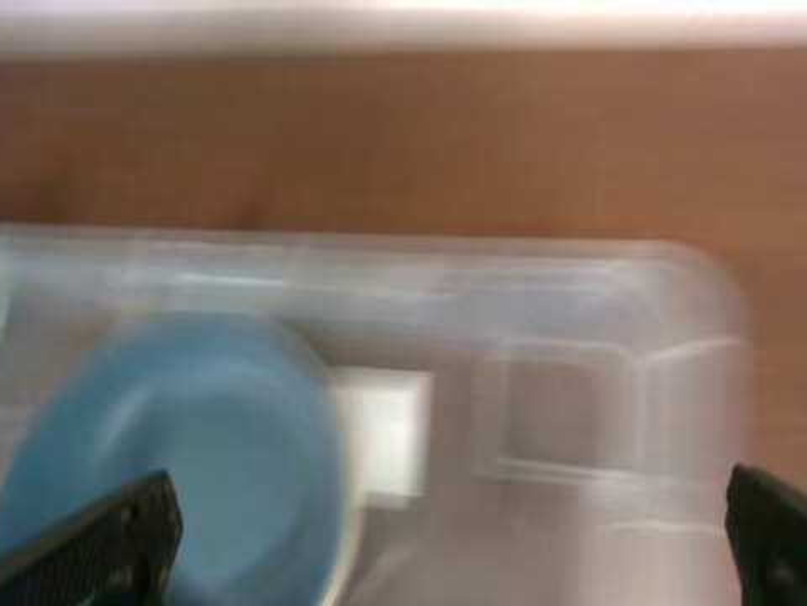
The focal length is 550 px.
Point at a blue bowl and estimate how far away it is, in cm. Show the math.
Pixel: (199, 403)
Endpoints: (38, 418), (343, 494)
Apparent size = sqrt((343 - 38)^2 + (494 - 418)^2) = 314 px
True size ≈ 19.0 cm
Distance from the camera = focal length * true size / apparent size = 550 * 19.0 / 314 = 33.3 cm
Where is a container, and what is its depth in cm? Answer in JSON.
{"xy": [572, 337], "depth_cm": 33.0}
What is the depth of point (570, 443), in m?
0.312
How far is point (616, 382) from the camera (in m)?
0.317
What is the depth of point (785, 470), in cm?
28.6
